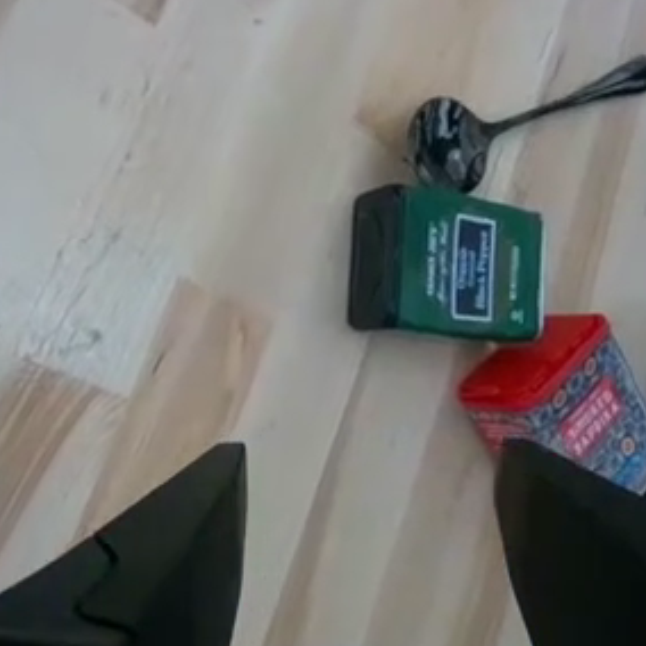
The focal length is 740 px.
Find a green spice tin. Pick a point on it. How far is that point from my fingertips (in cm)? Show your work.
Where the fingertips would meet: pixel (377, 470), depth ~ 11.0 cm
Green spice tin: pixel (446, 278), depth ~ 29.9 cm
Ahead = object depth - fingertip depth = 29.9 - 11.0 = 18.9 cm
Right of the fingertips ~ 4.6 cm
Down from the fingertips ~ -4.4 cm
Total distance = sqrt(ahead**2 + right**2 + down**2) = sqrt(18.9**2 + 4.6**2 + (-4.4)**2) = 19.9 cm
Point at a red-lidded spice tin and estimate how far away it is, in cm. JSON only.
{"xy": [553, 392], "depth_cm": 30.6}
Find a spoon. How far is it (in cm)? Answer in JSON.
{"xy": [451, 137], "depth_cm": 31.6}
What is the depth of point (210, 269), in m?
0.279
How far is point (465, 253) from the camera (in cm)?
30.4
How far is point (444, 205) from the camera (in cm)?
29.9
